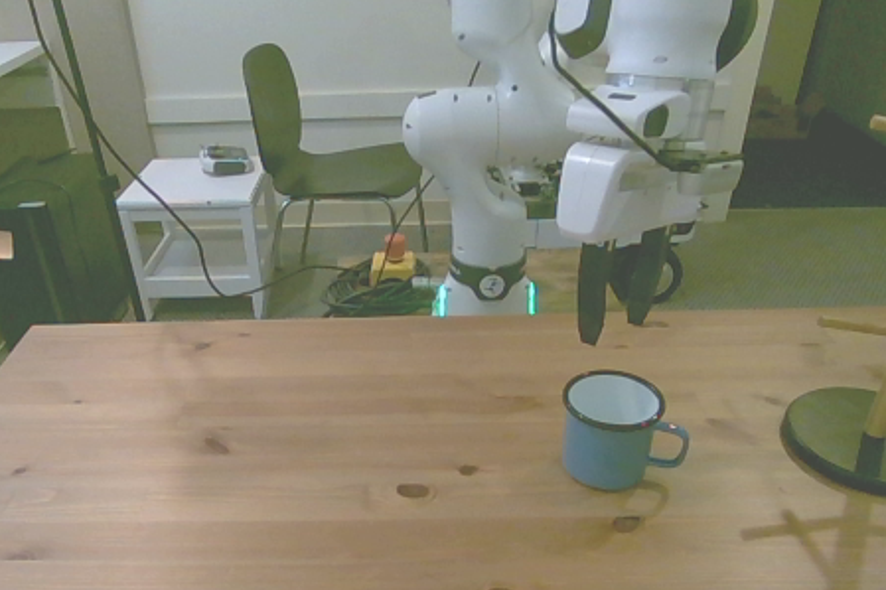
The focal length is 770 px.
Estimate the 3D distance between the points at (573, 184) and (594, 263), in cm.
7.8
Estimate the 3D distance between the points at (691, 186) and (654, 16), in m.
0.172
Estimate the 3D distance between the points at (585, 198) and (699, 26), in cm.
15.1
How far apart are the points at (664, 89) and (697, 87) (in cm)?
2.7
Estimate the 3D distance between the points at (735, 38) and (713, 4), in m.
0.121
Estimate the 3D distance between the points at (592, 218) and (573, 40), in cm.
18.1
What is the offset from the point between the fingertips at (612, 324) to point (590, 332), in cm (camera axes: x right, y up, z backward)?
-3.0, -0.9, 3.6
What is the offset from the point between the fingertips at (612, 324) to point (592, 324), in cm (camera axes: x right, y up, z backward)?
-3.0, -0.3, 4.1
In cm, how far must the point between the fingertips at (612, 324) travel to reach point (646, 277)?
5.7
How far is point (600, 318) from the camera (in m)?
0.674
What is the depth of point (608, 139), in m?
0.590
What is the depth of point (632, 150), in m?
0.589
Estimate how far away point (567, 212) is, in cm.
61.2
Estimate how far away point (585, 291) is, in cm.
66.9
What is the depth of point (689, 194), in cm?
70.5
